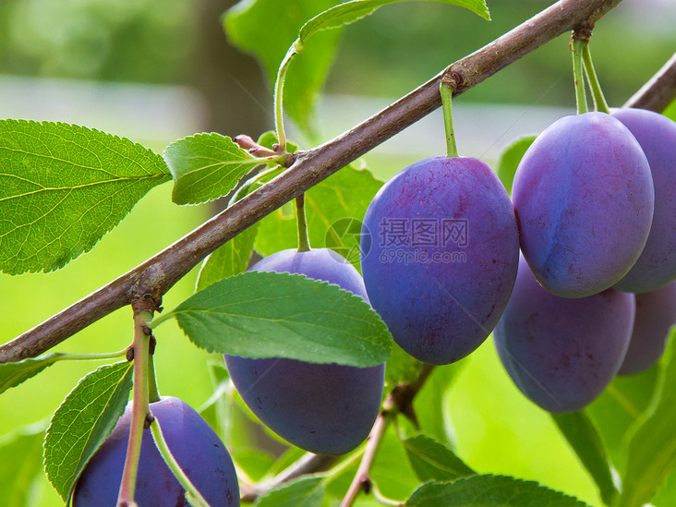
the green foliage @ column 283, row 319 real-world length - 50 millimeters.
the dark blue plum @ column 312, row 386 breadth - 35 millimeters.
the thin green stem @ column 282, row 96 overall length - 26 millimeters.
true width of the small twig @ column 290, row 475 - 4 millimeters.
